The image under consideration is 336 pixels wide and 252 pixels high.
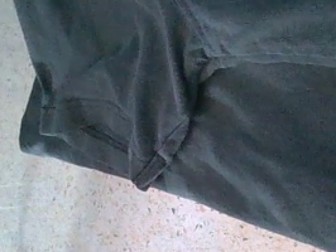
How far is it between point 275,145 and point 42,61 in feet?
0.719

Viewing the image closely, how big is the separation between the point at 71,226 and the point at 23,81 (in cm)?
16.3

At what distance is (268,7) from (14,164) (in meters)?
0.381

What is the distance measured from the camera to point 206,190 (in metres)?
0.297

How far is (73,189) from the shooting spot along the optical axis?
446mm

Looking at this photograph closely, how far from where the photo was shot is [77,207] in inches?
17.40

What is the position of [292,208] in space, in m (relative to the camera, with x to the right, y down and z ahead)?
(0.061, 0.040, 0.237)

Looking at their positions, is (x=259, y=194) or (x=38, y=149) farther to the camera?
(x=38, y=149)

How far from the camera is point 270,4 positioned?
261 mm

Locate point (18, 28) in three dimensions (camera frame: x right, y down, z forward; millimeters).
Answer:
(-149, -96, 520)

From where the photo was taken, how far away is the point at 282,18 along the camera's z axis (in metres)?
0.255

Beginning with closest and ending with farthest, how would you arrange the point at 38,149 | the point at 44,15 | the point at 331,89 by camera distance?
the point at 331,89 < the point at 44,15 < the point at 38,149

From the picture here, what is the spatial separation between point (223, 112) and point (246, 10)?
0.190 feet

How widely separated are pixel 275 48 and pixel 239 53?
0.026 meters

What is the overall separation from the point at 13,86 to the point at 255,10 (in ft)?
1.136

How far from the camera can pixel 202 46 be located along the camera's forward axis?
29.6 cm

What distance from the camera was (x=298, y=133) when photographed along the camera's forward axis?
0.249 metres

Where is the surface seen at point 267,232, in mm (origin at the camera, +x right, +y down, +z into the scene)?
(55, 59, 269)

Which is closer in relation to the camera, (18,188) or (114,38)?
(114,38)

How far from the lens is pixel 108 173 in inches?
15.30

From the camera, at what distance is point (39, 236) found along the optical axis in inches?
20.17

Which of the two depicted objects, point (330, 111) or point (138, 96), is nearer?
point (330, 111)

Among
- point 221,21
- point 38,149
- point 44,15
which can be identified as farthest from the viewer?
point 38,149
